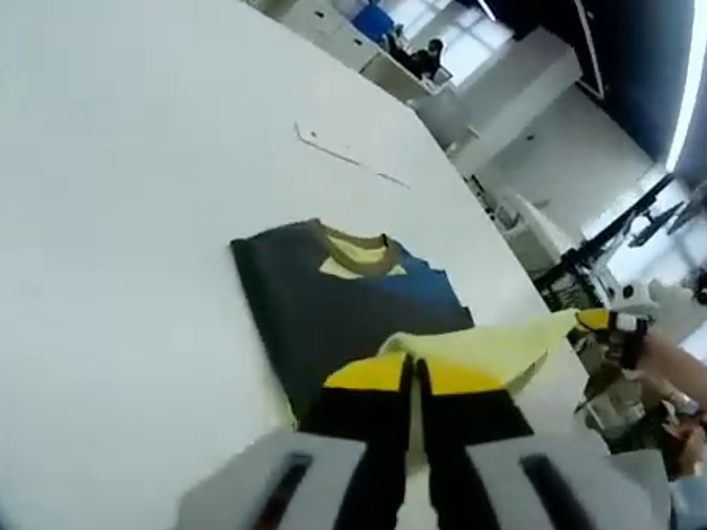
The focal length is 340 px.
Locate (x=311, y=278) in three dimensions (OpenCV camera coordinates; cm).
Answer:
(-3.9, 1.3, 31.1)

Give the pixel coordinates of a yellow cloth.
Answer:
[482, 349]

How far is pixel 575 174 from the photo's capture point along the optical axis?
12.829ft

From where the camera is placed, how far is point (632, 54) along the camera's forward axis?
2.10 m

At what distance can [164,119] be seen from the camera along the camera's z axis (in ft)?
0.96

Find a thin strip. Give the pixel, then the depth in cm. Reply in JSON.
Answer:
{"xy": [338, 155], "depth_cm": 51.7}

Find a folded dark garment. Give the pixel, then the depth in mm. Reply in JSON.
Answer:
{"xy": [343, 319], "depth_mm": 307}

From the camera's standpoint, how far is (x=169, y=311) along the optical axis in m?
0.21

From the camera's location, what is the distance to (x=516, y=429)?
0.234ft

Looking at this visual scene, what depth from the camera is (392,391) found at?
9.7 centimetres

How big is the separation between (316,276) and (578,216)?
482.4 centimetres

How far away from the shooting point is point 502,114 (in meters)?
3.65

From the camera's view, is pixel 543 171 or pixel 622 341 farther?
pixel 543 171

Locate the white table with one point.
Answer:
(81, 209)

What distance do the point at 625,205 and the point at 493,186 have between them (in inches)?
83.40

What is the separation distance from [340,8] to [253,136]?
2.66m

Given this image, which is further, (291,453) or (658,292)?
(658,292)

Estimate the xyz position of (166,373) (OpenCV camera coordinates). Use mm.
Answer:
(-120, 71, 180)

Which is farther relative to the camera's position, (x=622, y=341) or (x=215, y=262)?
(x=622, y=341)

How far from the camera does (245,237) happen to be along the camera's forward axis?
0.29m

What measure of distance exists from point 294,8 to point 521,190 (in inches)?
161.03
